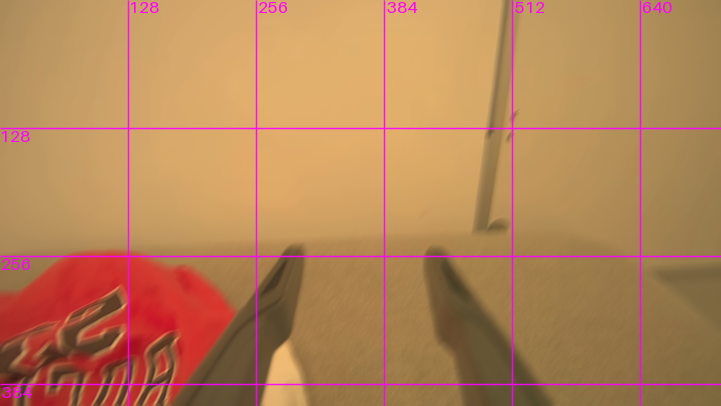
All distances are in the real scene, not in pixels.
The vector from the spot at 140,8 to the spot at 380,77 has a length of 36.3 cm.
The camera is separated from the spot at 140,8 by 42.9 cm.
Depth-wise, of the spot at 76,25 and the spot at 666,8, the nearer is the spot at 76,25.
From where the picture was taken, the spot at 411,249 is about 39.0 cm away.
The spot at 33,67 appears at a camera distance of 44.9 cm.
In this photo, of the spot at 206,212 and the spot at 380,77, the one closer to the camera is the spot at 380,77.
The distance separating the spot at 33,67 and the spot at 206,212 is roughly 34.2 cm.
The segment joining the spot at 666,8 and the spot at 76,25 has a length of 96.1 cm.
